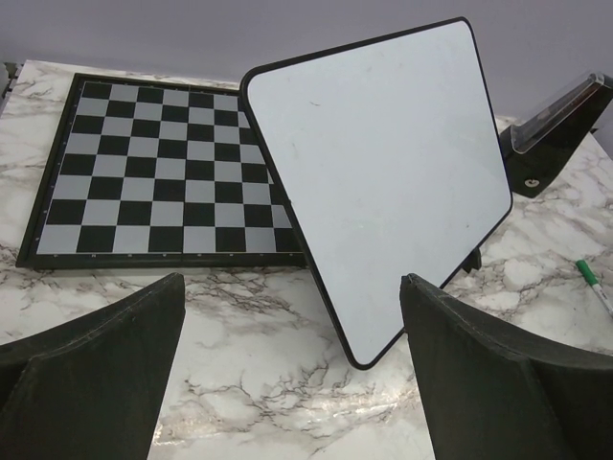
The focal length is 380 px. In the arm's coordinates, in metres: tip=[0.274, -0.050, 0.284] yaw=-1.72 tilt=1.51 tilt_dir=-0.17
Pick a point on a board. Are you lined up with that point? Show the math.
Board: at (156, 181)
Spot straight below the gripper: (239, 413)
Error right in the picture: about -0.131 m
Error up in the picture: about 0.254 m
Picture right, in the arm's axes = (cos(yaw), sin(yaw)) = (cos(-1.72), sin(-1.72)) = (-0.149, -0.989)
Picture up, in the arm's axes = (-sin(yaw), cos(yaw)) = (0.989, -0.149)
Move = error right * picture right + error up * picture up = -0.131 * (-0.149, -0.989) + 0.254 * (0.989, -0.149) = (0.271, 0.092) m
New position = tip + move = (0.274, -0.050) + (0.271, 0.092) = (0.545, 0.042) m
Distance to move = sqrt(0.271^2 + 0.092^2) = 0.286 m
Lined up (within 0.02 m)? 0.286 >= 0.02, so no
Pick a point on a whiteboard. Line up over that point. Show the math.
Whiteboard: at (375, 129)
Spot straight below the gripper: (239, 413)
Error right in the picture: about 0.102 m
Error up in the picture: about 0.245 m
Picture right, in the arm's axes = (cos(yaw), sin(yaw)) = (cos(-1.72), sin(-1.72)) = (-0.149, -0.989)
Picture up, in the arm's axes = (-sin(yaw), cos(yaw)) = (0.989, -0.149)
Move = error right * picture right + error up * picture up = 0.102 * (-0.149, -0.989) + 0.245 * (0.989, -0.149) = (0.227, -0.137) m
New position = tip + move = (0.274, -0.050) + (0.227, -0.137) = (0.501, -0.187) m
Distance to move = sqrt(0.227^2 + (-0.137)^2) = 0.265 m
Lined up before the move (within 0.02 m)? 0.265 >= 0.02, so no
